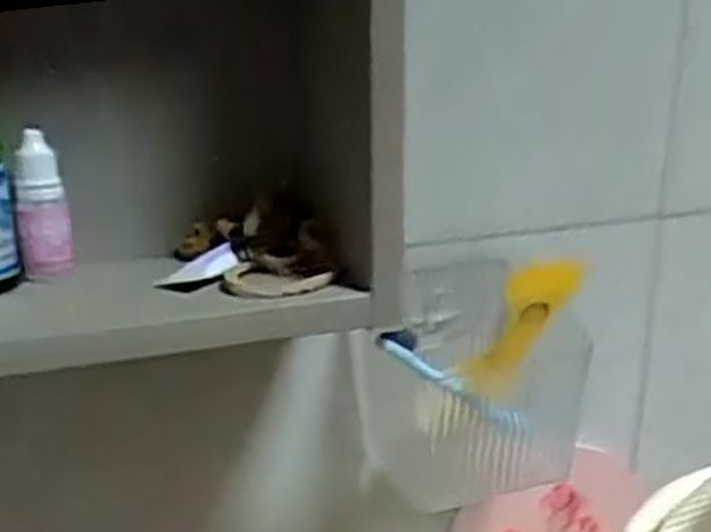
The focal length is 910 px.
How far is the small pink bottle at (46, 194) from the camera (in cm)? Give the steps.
Edge pixels: (30, 126), (50, 277)
True size ≈ 6.7 cm
Size in pixels = sqrt((50 - 30)^2 + (277 - 126)^2) = 152 px
Distance = focal length * true size / size in pixels = 910 * 6.7 / 152 = 40.1 cm
